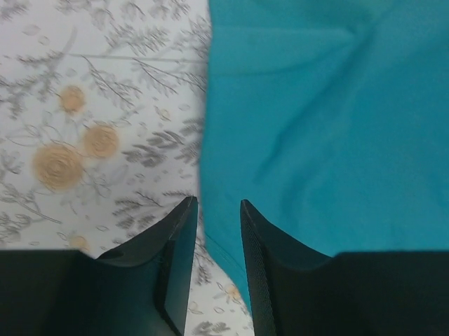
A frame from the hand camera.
Query: How close are the fingertips to the teal cloth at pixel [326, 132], distance-wise, in mm? Leave out the unit.
Result: 131
